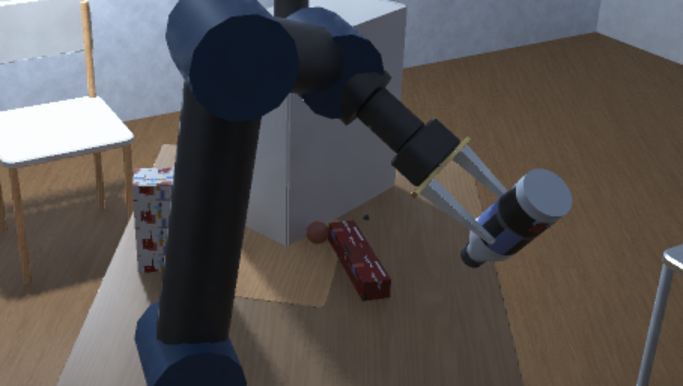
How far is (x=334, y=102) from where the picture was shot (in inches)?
42.38

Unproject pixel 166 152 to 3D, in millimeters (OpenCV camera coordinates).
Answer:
(-360, -83, 1902)

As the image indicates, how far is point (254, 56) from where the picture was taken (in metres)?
0.825

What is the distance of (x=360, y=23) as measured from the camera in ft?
5.091

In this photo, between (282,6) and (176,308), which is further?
(282,6)

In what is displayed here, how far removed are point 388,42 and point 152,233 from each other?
1.735 ft

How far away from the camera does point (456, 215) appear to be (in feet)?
3.515

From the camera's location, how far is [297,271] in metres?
1.530

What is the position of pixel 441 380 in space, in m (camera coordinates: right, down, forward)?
(0.134, 0.255, 1.309)

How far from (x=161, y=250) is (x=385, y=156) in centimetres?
48.1

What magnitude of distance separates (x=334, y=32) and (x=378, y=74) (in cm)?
7.2

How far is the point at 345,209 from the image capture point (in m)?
1.701

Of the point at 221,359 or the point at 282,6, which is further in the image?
the point at 282,6

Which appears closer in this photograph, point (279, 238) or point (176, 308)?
point (176, 308)

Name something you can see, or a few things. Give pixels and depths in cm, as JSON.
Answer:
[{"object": "box", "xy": [358, 260], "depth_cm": 150.2}]

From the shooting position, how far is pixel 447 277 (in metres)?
1.538

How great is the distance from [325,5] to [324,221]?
0.381m

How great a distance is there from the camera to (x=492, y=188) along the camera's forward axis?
1113 mm
